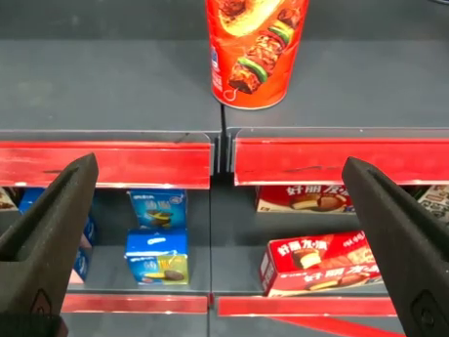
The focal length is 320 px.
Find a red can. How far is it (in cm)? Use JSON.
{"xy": [256, 25], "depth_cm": 23.7}
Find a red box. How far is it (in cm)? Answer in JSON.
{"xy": [314, 263], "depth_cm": 51.5}
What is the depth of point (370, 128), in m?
0.270
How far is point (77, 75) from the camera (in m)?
0.314
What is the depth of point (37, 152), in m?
0.264
